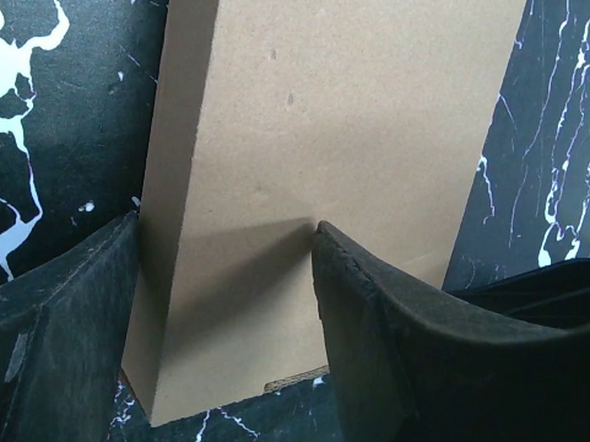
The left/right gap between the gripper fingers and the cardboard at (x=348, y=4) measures 35 mm to the right.
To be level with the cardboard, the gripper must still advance 39 mm.
